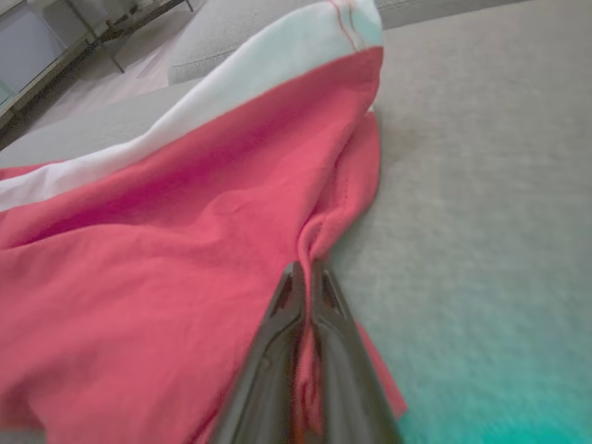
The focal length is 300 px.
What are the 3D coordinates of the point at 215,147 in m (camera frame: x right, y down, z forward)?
(-0.032, -0.029, 0.124)

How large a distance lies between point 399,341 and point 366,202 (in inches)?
2.01

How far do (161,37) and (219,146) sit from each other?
91.21 inches

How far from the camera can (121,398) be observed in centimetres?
8.5

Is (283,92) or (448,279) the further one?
(283,92)

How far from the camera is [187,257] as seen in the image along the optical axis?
0.109 m

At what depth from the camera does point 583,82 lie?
119 millimetres

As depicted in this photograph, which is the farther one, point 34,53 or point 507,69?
point 34,53

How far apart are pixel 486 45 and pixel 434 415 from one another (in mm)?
179

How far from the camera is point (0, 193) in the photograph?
0.154 meters

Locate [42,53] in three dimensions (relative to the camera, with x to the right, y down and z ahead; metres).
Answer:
(-1.580, -1.048, 1.939)

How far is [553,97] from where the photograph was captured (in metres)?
0.118

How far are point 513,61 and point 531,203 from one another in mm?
90

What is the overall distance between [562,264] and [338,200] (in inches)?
2.70

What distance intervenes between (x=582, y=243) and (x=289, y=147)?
0.099 meters

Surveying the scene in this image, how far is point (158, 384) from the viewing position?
0.084 meters

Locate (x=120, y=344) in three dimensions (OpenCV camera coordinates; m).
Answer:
(-0.056, 0.039, 0.095)

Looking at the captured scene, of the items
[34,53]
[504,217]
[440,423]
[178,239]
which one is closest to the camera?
[440,423]

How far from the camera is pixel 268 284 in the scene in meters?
0.099

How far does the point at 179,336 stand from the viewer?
0.301 ft

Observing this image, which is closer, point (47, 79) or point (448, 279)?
point (448, 279)

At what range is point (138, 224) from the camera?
0.439ft

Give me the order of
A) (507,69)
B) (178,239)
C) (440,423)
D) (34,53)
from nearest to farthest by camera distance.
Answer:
(440,423), (178,239), (507,69), (34,53)
